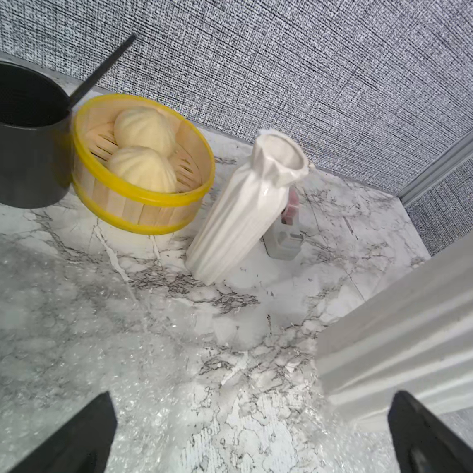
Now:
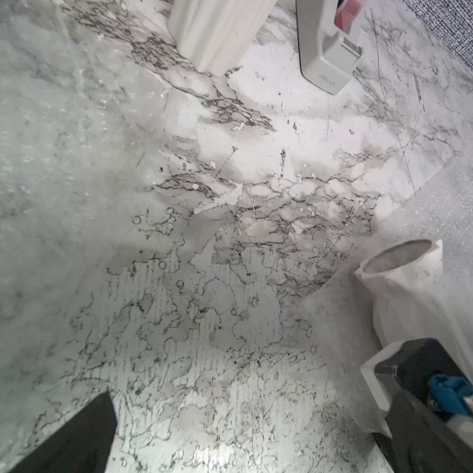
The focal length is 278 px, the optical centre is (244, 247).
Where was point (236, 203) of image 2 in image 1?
[246, 366]
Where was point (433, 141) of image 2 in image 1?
[370, 258]
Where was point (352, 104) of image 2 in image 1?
[306, 259]
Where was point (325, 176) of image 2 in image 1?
[300, 320]
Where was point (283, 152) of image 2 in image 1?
[268, 316]
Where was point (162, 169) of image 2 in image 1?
[197, 362]
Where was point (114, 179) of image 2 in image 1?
[172, 380]
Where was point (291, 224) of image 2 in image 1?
[285, 367]
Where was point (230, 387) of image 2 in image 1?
out of view
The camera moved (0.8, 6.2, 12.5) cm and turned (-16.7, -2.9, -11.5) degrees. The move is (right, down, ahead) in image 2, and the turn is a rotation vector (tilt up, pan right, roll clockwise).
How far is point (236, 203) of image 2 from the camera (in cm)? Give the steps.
Match in image 1: (246, 366)
Lens distortion: small, but non-square pixels can throw off triangulation
Depth ≈ 20.7 cm
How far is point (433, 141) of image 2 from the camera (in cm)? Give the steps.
Match in image 1: (370, 258)
Lens distortion: small, but non-square pixels can throw off triangulation
Depth ≈ 40.7 cm
